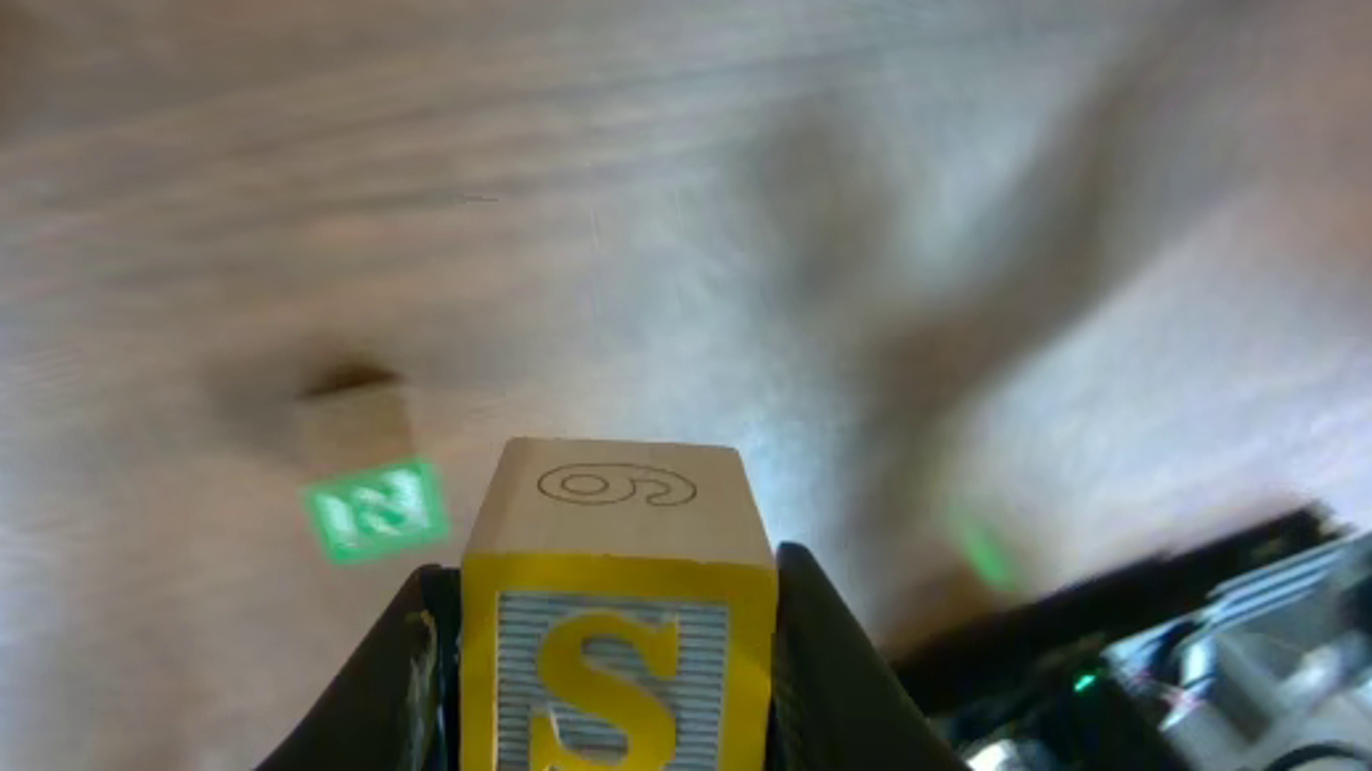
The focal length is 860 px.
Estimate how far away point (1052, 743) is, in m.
0.43
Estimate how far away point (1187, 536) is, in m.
0.48
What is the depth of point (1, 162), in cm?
16.9
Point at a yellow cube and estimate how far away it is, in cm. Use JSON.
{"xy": [618, 568], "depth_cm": 7.8}
